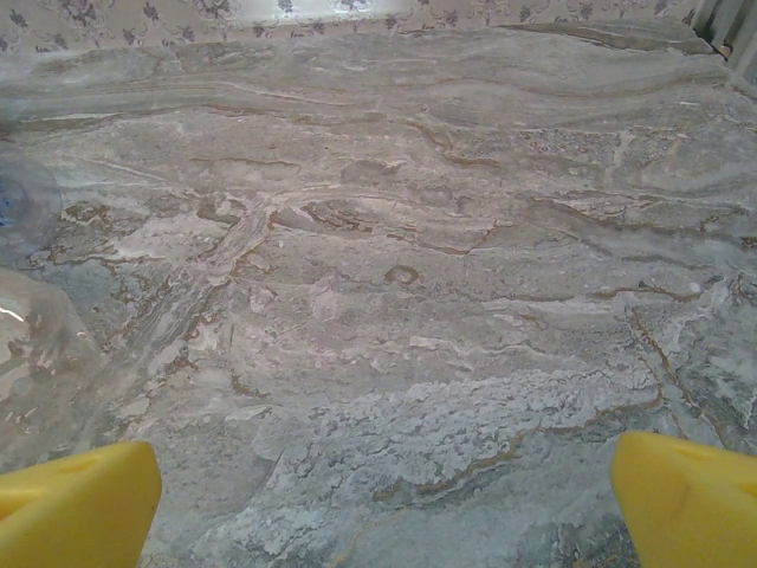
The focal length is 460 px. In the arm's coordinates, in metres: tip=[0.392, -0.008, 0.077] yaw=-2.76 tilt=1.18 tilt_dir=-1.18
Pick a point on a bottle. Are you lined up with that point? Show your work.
Bottle: at (30, 194)
Spot straight below the gripper: (394, 539)
Gap right in the picture ≈ -0.185 m
Gap up in the picture ≈ 0.164 m
Picture right, in the arm's axes = (cos(yaw), sin(yaw)) = (cos(-2.76), sin(-2.76)) = (-0.928, -0.372)
Picture up, in the arm's axes = (-sin(yaw), cos(yaw)) = (0.372, -0.928)
Move = gap right × picture right + gap up × picture up = -0.185 × (-0.928, -0.372) + 0.164 × (0.372, -0.928) = (0.233, -0.083) m
New position = tip + move = (0.392, -0.008) + (0.233, -0.083) = (0.625, -0.091) m
Distance to move = √(0.233² + (-0.083)²) = 0.247 m
Lined up (within 0.02 m)? 0.247 ≥ 0.02, so no
